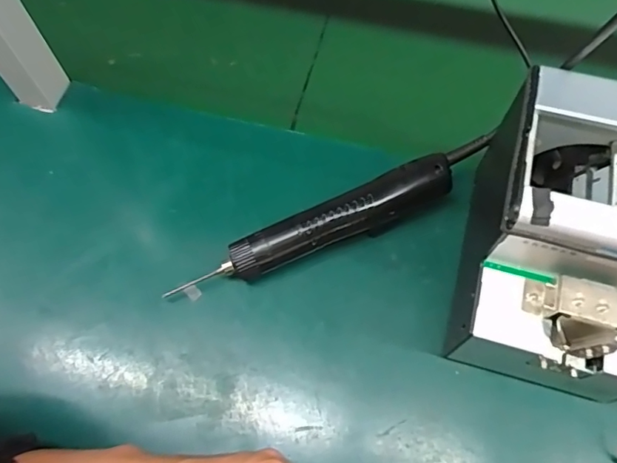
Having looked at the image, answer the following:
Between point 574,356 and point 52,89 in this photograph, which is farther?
point 52,89

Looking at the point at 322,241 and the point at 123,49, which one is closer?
the point at 322,241

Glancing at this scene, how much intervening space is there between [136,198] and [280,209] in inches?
5.37

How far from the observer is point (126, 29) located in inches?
22.73

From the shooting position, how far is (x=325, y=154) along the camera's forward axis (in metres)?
0.474

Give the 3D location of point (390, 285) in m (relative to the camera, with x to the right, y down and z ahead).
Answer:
(0.071, 0.047, 0.430)

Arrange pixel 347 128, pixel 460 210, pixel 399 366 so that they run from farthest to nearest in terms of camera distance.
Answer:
pixel 347 128
pixel 460 210
pixel 399 366

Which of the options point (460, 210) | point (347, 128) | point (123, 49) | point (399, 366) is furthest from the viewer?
point (123, 49)

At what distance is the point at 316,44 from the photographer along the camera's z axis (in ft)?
1.830

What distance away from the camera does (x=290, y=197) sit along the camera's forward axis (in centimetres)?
45.5

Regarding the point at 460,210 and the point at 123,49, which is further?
the point at 123,49

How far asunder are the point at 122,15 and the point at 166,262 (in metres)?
0.332

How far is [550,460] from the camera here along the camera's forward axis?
371 millimetres

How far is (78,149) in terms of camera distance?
0.489m

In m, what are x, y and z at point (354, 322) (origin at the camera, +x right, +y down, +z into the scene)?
(0.039, 0.077, 0.421)

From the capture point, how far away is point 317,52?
0.557 metres

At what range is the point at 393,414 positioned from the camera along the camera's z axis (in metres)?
0.390

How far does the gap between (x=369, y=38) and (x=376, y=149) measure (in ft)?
0.516

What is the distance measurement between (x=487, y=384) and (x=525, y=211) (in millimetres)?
164

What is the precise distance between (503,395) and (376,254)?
15.0 centimetres

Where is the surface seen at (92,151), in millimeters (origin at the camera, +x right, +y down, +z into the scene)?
(-212, -78, 487)

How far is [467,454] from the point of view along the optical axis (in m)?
0.375

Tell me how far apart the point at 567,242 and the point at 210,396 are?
28.0 centimetres
